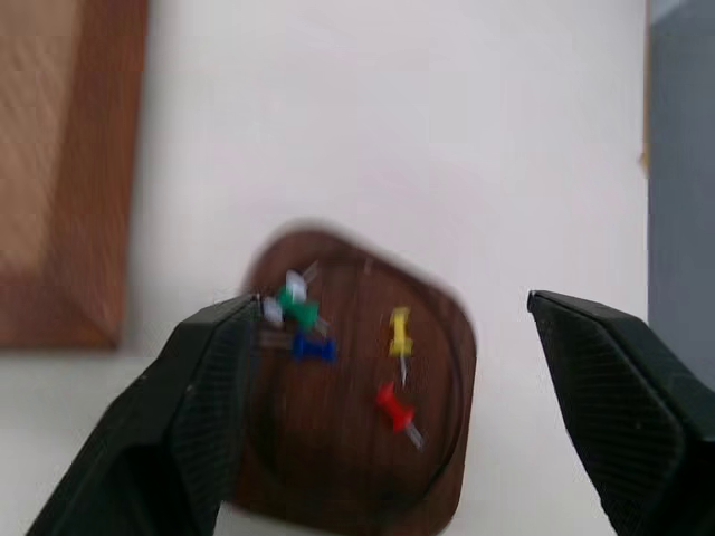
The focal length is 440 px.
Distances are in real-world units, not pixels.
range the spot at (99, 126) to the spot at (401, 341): 11.9 cm
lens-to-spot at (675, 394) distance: 6.0 cm
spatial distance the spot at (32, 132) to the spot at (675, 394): 14.9 cm
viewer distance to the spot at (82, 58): 12.5 cm
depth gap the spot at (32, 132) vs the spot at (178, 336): 4.1 cm
